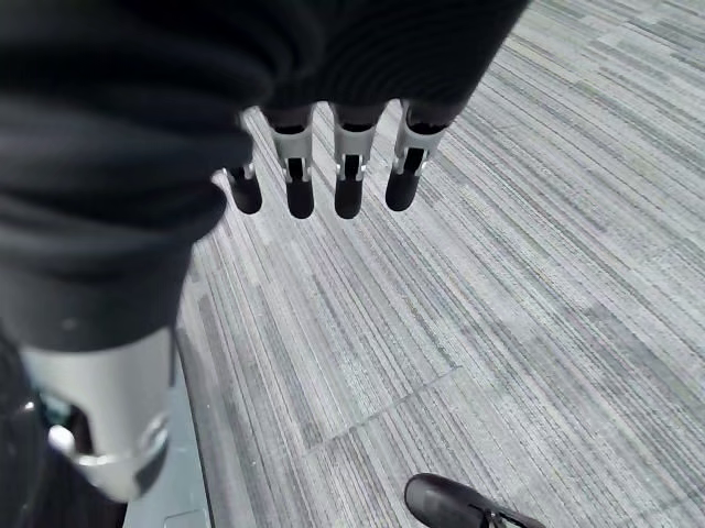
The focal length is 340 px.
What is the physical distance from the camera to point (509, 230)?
620 millimetres

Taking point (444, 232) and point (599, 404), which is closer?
point (599, 404)

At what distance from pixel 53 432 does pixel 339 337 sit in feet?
1.726

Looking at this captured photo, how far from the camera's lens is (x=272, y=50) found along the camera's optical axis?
0.202 feet

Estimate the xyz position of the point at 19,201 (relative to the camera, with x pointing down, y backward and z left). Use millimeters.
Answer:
(-16, -65, 61)

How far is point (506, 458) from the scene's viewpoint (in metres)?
0.478

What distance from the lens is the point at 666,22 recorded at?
72.7cm

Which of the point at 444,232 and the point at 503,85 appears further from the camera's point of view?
the point at 503,85

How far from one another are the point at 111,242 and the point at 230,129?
0.102 ft

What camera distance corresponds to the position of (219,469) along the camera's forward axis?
60.7cm

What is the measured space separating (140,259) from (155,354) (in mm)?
31

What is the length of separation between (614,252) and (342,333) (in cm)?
46.4

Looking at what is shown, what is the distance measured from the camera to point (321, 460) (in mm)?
558

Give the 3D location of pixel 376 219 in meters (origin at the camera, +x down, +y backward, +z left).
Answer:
(-0.135, -0.721, -0.066)

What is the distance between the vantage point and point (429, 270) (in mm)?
632

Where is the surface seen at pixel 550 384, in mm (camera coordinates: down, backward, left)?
(145, -498, -295)

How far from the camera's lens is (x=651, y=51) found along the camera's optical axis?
0.706m

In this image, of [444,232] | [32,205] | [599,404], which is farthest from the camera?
[444,232]

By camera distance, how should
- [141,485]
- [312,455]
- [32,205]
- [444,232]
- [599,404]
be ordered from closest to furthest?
1. [32,205]
2. [141,485]
3. [599,404]
4. [312,455]
5. [444,232]

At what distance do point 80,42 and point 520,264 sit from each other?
0.631 metres

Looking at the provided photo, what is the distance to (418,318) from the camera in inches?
23.62

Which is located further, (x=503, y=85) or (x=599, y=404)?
(x=503, y=85)

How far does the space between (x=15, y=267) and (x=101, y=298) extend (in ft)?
0.074
